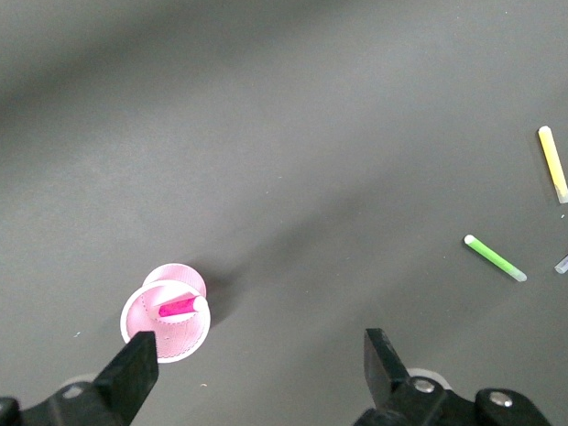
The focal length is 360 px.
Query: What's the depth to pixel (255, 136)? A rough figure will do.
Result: That's 45 cm.
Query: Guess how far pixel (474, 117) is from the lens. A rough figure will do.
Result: Estimated at 50 cm.
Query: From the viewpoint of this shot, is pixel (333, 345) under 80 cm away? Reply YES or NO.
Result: YES
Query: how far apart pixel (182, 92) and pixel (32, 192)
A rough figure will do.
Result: 21 cm or so.
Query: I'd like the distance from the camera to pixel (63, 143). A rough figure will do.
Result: It's roughly 41 cm from the lens.
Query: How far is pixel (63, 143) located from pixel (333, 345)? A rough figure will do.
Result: roughly 42 cm
